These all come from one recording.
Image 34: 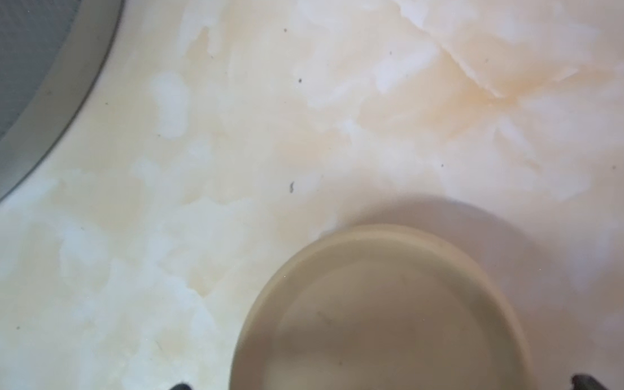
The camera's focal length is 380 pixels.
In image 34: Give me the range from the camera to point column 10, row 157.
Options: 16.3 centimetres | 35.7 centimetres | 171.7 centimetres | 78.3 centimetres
16.3 centimetres

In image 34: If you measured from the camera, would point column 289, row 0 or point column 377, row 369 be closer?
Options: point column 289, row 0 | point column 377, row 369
point column 377, row 369

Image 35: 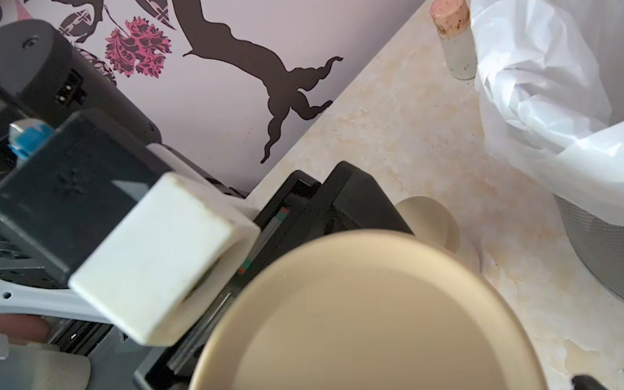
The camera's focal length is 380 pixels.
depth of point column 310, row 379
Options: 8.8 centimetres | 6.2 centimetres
8.8 centimetres

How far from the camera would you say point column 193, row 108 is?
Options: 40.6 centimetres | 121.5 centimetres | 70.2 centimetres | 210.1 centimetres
70.2 centimetres

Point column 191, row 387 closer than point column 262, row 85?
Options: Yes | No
Yes

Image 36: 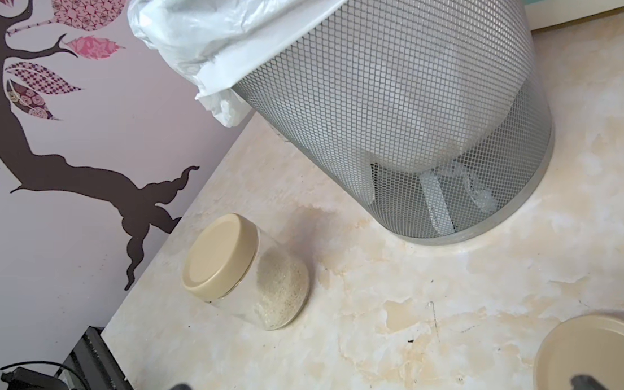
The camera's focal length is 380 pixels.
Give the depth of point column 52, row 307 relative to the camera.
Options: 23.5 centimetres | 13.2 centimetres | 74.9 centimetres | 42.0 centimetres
74.9 centimetres

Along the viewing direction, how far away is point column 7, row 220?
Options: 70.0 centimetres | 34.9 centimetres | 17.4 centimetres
70.0 centimetres

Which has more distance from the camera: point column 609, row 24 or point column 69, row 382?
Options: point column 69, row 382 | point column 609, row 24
point column 69, row 382

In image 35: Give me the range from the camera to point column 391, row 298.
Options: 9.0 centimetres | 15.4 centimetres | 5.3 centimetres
9.0 centimetres

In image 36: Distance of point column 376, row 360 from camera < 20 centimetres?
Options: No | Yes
No

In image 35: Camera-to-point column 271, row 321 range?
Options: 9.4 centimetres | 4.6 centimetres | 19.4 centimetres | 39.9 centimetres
9.4 centimetres

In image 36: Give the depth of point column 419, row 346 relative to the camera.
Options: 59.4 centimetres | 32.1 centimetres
32.1 centimetres

